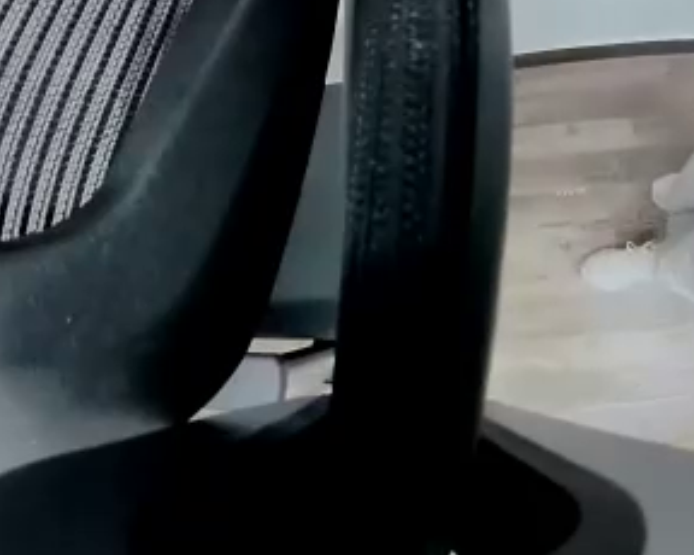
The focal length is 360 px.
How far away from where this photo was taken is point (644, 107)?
2.356 ft

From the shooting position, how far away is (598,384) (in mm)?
787

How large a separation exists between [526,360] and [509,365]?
0.045 meters

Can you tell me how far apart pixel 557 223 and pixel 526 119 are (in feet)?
0.981

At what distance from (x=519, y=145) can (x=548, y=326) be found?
48.5 centimetres

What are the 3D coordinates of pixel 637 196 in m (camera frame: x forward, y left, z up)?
(0.743, -0.738, 0.189)

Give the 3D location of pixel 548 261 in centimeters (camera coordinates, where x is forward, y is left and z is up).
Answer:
(84.1, -50.9, 3.1)

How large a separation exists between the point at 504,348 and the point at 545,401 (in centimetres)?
17.5

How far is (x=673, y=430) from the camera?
70.1 centimetres

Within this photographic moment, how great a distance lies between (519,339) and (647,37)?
2.874 ft

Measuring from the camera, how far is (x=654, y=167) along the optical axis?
72.0 centimetres

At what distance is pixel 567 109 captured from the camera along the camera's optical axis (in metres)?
0.805

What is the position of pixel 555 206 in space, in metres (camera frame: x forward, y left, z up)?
(0.830, -0.534, 0.174)

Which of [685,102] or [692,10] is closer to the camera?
[692,10]

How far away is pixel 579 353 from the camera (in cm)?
80.9

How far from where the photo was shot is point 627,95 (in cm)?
73.4

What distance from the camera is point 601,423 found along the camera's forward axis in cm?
78.1

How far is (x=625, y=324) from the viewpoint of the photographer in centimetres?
76.2

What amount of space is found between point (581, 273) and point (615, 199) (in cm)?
21.7
